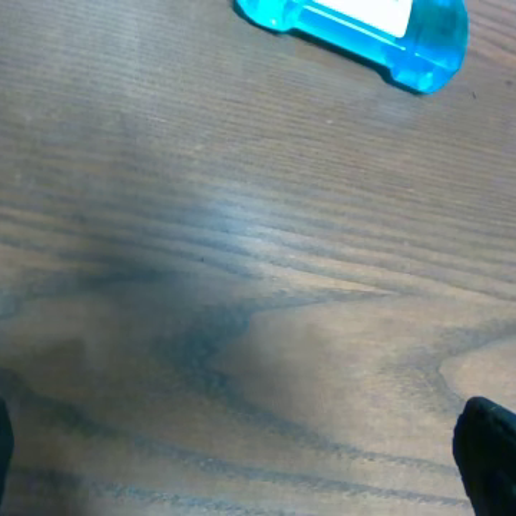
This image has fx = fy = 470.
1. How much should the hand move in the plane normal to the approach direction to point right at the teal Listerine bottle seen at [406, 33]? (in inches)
right 3.8 in, up 2.8 in
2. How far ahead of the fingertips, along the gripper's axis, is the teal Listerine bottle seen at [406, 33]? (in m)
0.208 m
